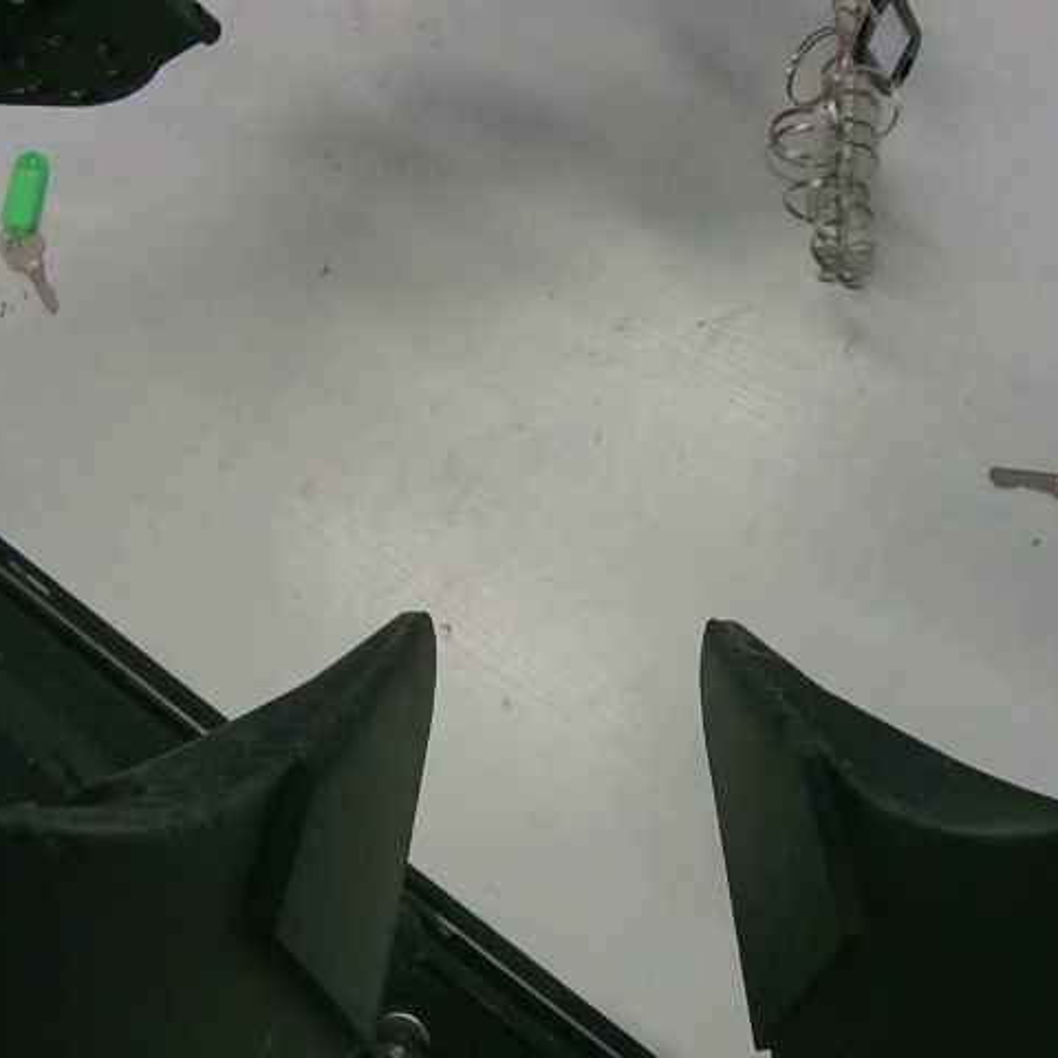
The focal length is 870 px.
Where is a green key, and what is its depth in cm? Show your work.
Location: (23, 208)
Endpoints: (16, 236), (36, 153)
Apparent size = sqrt((36 - 16)^2 + (236 - 153)^2) = 85 px
True size ≈ 4.8 cm
Distance = focal length * true size / apparent size = 870 * 4.8 / 85 = 49.1 cm
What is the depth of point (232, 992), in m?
0.066
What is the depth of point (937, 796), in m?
0.071
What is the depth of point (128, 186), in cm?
46.4
